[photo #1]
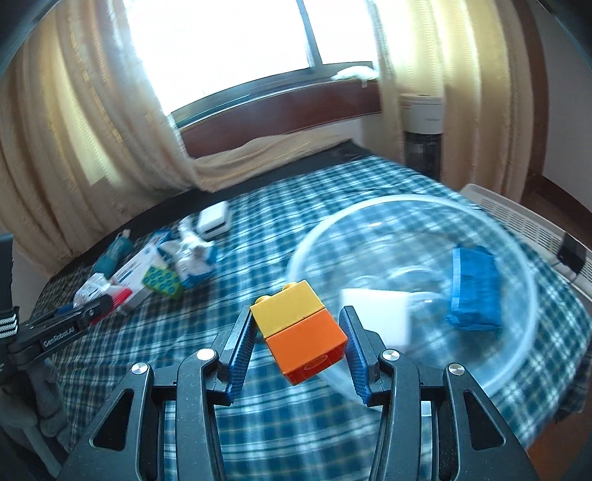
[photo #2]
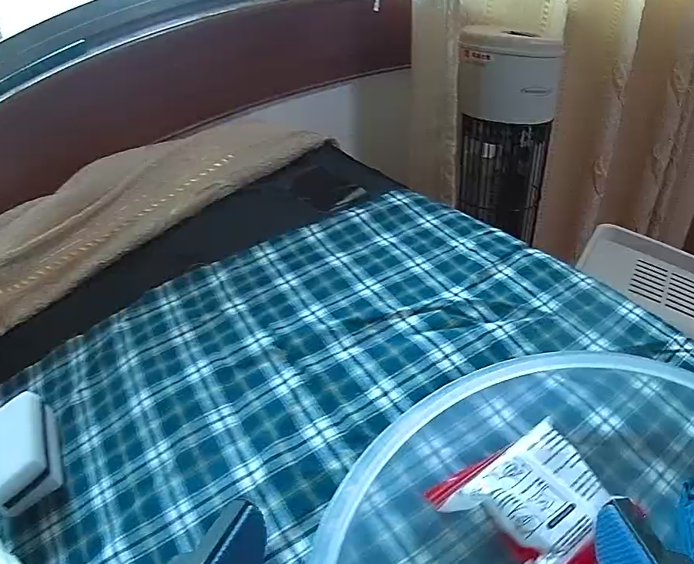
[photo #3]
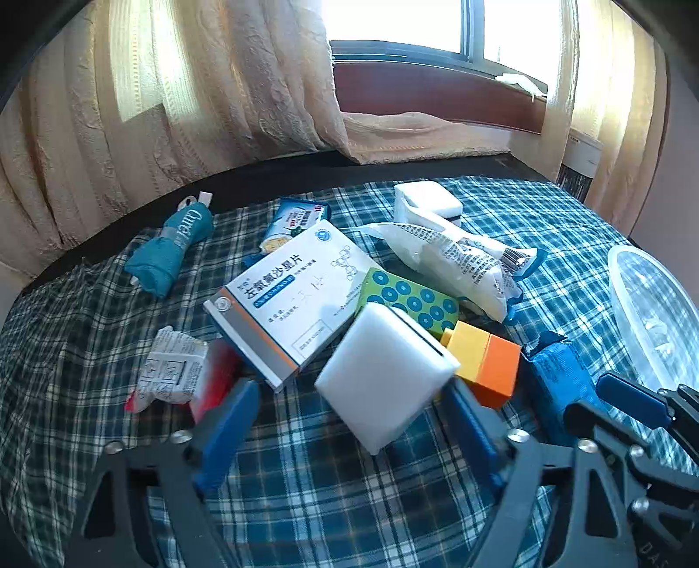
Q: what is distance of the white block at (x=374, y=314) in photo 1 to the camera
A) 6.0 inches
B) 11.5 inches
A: A
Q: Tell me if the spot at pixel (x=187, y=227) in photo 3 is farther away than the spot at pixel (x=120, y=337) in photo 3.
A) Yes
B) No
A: A
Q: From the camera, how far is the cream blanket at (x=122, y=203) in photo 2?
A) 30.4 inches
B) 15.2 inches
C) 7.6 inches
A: B
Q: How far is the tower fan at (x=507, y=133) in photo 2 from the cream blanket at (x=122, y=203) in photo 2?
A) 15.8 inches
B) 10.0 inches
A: A
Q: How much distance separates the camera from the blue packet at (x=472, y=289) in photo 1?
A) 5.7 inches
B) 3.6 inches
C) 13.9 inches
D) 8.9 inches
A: A
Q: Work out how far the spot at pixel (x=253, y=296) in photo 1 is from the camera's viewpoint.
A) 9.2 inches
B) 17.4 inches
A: A
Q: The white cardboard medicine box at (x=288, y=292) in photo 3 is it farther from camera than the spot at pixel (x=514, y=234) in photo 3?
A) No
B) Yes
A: A
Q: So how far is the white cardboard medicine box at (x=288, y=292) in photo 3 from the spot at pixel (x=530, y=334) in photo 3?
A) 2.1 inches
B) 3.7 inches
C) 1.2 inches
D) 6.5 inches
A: D
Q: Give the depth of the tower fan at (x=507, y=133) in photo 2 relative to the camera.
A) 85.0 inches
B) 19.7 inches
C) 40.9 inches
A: B
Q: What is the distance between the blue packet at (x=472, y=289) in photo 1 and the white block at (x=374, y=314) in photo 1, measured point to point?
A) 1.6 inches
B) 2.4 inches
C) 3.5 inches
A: C
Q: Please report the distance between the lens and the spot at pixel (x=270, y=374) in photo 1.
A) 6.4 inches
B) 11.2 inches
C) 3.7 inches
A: A
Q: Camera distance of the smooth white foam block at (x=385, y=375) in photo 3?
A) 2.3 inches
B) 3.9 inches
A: B
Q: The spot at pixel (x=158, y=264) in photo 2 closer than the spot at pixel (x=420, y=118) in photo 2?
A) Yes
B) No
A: A
